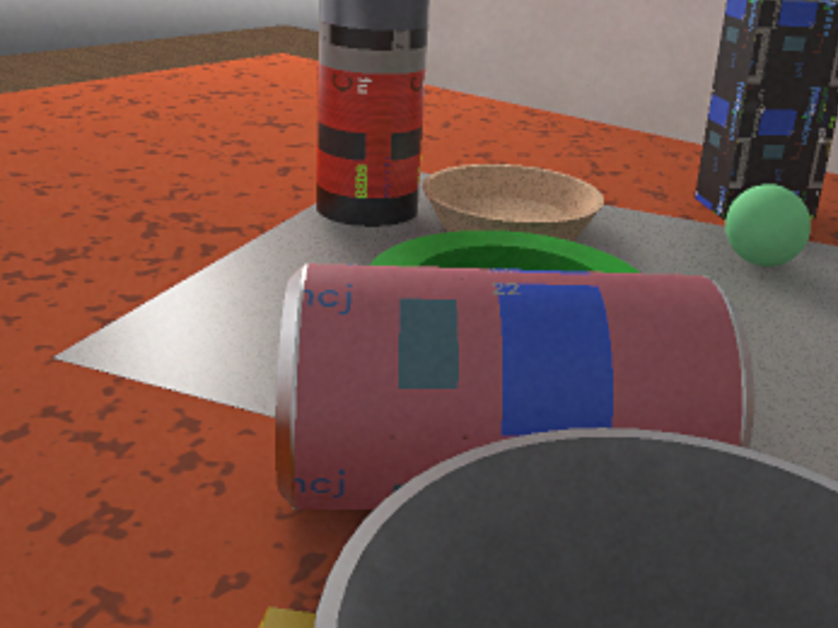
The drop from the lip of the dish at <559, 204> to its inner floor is 15 mm.
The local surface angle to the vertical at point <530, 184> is 31 degrees.
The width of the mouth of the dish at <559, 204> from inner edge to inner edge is 87 mm.
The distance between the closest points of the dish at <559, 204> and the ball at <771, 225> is 61 mm.
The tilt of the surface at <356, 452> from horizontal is 90 degrees.
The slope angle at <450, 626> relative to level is 87 degrees.
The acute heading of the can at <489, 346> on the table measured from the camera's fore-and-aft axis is 86 degrees.
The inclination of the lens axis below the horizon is 26 degrees.
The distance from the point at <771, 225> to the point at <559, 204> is 119 mm.
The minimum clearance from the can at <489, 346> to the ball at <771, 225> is 155 mm.
